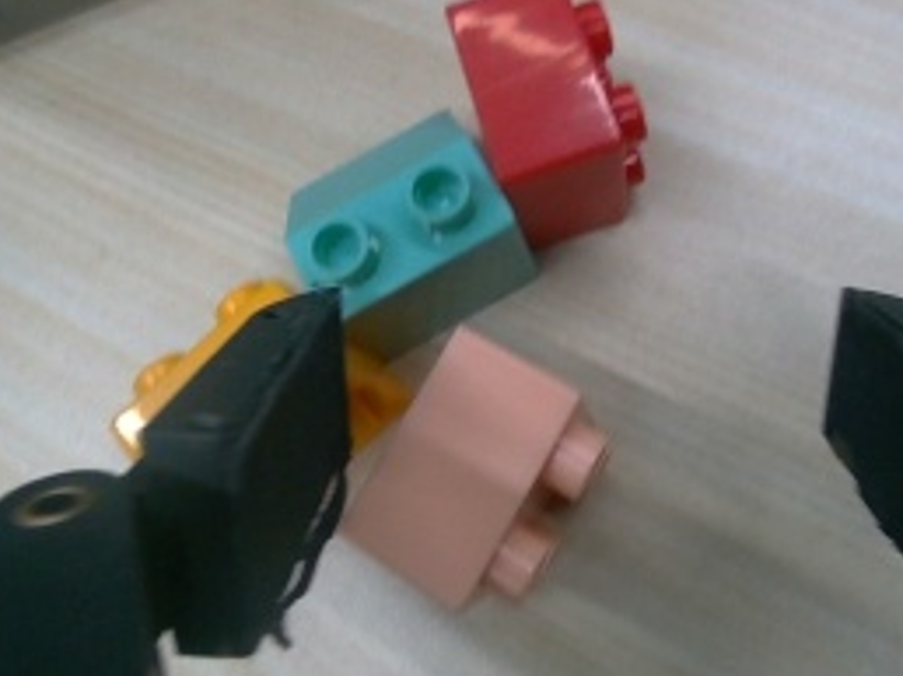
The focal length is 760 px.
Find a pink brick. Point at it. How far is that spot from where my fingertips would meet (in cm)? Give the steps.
Where the fingertips would meet: at (583, 331), depth ≈ 11.2 cm
Pink brick: at (474, 481), depth ≈ 9.8 cm
Ahead = object depth − fingertip depth = 9.8 − 11.2 = -1.4 cm
Right of the fingertips ≈ -1.5 cm
Down from the fingertips ≈ 1.9 cm
Distance = √(ahead² + right² + down²) = √((-1.4)² + (-1.5)² + 1.9²) = 2.8 cm
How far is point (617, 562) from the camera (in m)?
0.122
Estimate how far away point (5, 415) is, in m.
0.145
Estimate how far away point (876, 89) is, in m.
0.138
